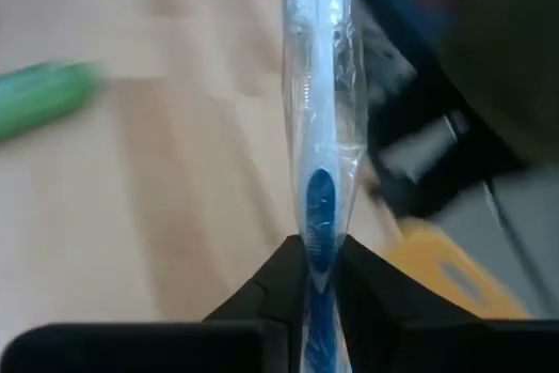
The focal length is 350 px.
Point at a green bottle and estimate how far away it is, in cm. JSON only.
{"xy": [3, 106], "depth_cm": 22.8}
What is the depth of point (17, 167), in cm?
24.0
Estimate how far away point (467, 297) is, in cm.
26.4
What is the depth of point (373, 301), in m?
0.069
